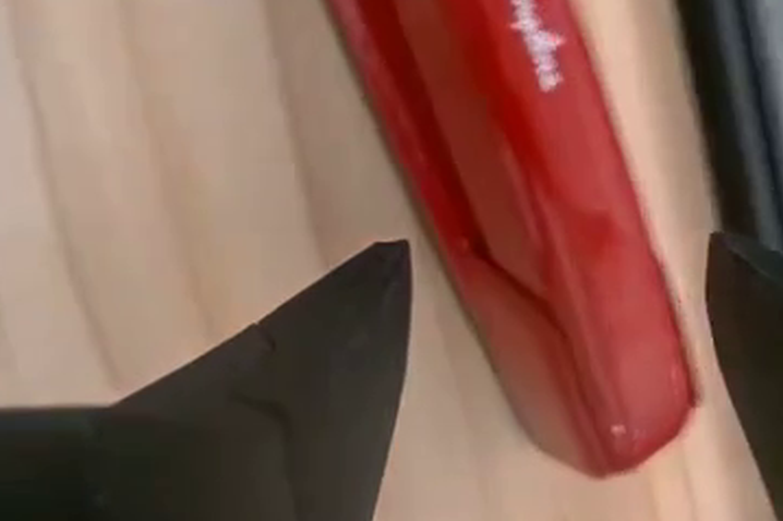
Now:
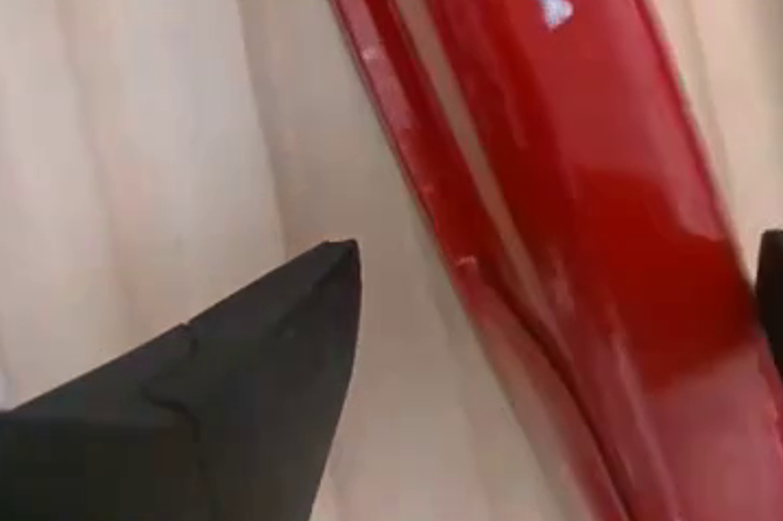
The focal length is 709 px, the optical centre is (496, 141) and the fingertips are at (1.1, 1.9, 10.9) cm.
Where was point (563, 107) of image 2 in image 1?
[551, 144]
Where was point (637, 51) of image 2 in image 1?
[592, 108]
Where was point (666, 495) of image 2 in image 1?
[610, 409]
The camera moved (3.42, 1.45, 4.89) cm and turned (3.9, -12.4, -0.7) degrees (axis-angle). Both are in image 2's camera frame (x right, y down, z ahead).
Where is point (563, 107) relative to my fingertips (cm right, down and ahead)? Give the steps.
Same point in image 1: (551, 144)
Lens distortion: small
Corrected for the turn = (551, 144) rotated by (-3.9, 12.4, 0.7) degrees = (711, 195)
Shift in x = 711 - 563 = 148 px
Pixels from centre = 711 - 496 = 215 px
Depth = (focal length * move right - pixels from centre * move ahead) / shift = (709 * 3.42 - 215 * 4.89) / 148 = (2424.78 - 1051.35) / 148 = 1373.43 / 148 = 9.3 cm
Right of the camera = (x - centre x) * depth / focal length = (563 - 496) * 9.3 / 709 = 0.9 cm
Down from the camera = (y - centre y) * depth / focal length = (107 - 141) * 9.3 / 709 = -0.4 cm
Offset = (right, down, depth) - fingertips = (0.9, -0.4, 9.3) - (1.1, 1.9, 10.9) = (-0.2, -2.3, -1.6) cm
Between the fingers? no
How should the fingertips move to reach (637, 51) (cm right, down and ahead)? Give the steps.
Same point in image 1: (592, 108)
Lens distortion: small
Corrected for the turn = (592, 108) rotated by (-3.9, 12.4, 0.7) degrees = (756, 158)
Shift in x = 756 - 637 = 119 px
Pixels from centre = 756 - 496 = 260 px
Depth = (focal length * move right - pixels from centre * move ahead) / shift = (709 * 3.42 - 260 * 4.89) / 119 = (2424.78 - 1271.4) / 119 = 1153.38 / 119 = 9.7 cm
Right of the camera = (x - centre x) * depth / focal length = (637 - 496) * 9.7 / 709 = 1.9 cm
Down from the camera = (y - centre y) * depth / focal length = (51 - 141) * 9.7 / 709 = -1.2 cm
Offset = (right, down, depth) - fingertips = (1.9, -1.2, 9.7) - (1.1, 1.9, 10.9) = (0.8, -3.1, -1.2) cm
Between the fingers? no
